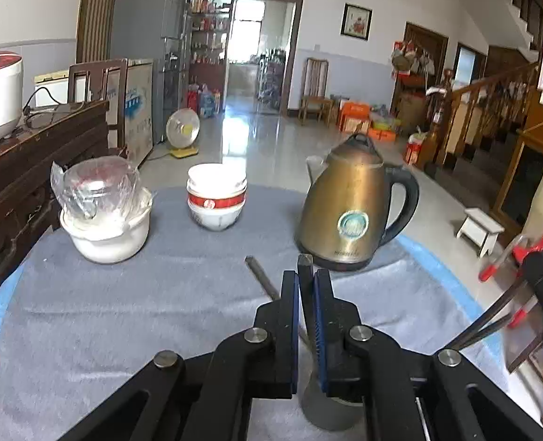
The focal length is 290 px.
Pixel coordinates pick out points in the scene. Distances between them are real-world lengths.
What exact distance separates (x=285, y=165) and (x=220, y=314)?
2.314 metres

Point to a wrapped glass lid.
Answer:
(107, 216)

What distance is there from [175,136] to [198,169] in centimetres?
208.5

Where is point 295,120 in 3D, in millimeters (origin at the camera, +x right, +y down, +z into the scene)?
(359, -1569, 4324)

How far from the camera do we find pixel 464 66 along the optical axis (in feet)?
13.304

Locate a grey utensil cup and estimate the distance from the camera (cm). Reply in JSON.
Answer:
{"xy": [325, 410], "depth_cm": 23.4}

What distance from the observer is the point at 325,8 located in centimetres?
353.7

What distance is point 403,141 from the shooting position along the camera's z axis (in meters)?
3.954

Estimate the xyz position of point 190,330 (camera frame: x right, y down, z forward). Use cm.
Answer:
(-11.5, 15.3, 37.2)

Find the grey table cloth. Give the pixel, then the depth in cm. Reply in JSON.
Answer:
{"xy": [123, 314], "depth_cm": 37.4}

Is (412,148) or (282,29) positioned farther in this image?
(282,29)

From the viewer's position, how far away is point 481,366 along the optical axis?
306mm

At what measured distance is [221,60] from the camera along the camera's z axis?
3.900m

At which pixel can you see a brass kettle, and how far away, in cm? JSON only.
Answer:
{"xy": [353, 211], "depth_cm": 45.1}

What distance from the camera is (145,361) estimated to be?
31.7 centimetres

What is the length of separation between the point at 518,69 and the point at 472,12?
7.640 feet

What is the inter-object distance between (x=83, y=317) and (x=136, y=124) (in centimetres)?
206.2

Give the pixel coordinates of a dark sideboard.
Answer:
(20, 164)

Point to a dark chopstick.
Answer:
(304, 265)

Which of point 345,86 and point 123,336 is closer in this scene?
point 123,336

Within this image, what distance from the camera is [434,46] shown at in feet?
12.662

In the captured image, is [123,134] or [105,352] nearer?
[105,352]

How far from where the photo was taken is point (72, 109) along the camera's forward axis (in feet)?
2.038
